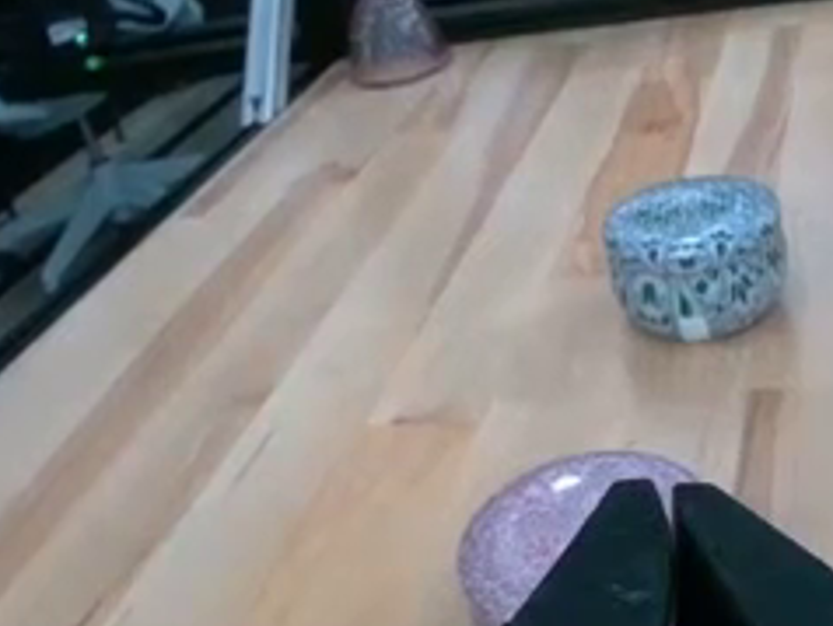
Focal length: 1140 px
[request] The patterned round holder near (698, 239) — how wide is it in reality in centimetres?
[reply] Roughly 5.7 centimetres
